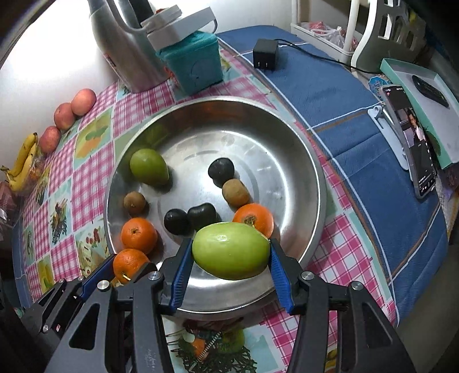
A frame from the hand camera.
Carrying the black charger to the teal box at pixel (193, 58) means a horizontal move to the left in the frame.
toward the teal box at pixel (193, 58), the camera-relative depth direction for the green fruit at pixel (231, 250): farther
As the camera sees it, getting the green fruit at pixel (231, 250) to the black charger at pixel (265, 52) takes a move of 5.6 cm to the right, 26.1 cm up and 10.6 cm forward.
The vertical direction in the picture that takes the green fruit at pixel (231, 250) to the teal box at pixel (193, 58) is up.
